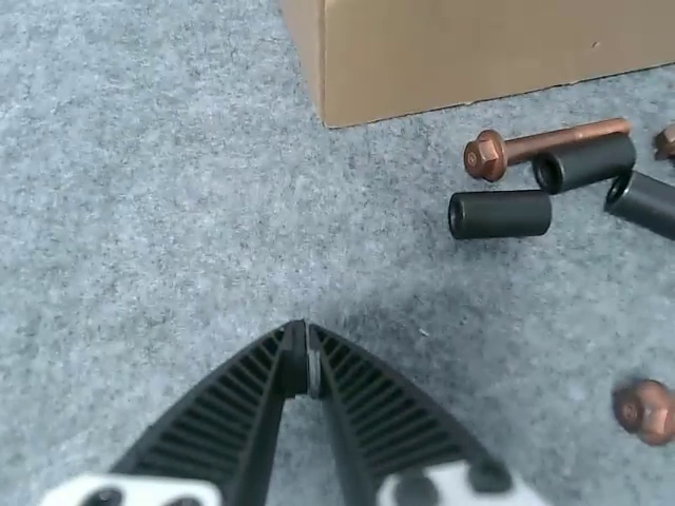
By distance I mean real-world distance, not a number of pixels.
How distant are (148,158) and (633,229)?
0.201 m

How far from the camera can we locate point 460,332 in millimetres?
174

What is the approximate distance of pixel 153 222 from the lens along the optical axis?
0.615 ft

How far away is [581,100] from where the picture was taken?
22.0 centimetres

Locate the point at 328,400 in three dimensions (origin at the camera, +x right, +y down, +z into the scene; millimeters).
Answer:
(-2, 33, 106)

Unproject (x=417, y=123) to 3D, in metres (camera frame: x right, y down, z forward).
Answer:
(0.036, -0.058, 0.212)

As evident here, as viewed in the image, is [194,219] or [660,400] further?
[194,219]

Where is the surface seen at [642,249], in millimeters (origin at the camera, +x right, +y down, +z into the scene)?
(122, -2, 190)

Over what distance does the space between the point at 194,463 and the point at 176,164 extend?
5.69 inches

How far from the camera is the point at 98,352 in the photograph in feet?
0.548

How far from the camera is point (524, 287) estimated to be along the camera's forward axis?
0.182m

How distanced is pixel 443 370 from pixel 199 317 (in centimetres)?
8.9

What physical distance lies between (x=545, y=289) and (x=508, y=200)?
37 mm

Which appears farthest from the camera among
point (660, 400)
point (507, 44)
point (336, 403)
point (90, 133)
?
point (90, 133)

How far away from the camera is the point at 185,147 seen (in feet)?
0.664

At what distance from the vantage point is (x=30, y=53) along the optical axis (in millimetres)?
222

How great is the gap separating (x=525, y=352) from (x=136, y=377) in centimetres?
13.7

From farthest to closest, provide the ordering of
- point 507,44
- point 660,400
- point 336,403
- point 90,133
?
point 90,133, point 507,44, point 660,400, point 336,403

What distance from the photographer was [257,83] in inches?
8.62

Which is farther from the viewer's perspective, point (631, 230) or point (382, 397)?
point (631, 230)

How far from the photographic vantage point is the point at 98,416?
0.159 meters

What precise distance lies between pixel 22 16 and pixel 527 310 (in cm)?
27.0

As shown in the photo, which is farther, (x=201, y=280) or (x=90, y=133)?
(x=90, y=133)
